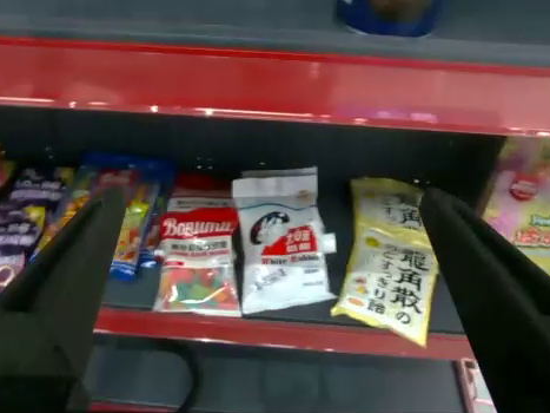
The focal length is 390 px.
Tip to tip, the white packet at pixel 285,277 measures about 208 mm.
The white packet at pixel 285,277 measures 127 mm across.
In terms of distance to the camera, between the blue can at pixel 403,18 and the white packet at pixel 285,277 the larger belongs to the white packet.
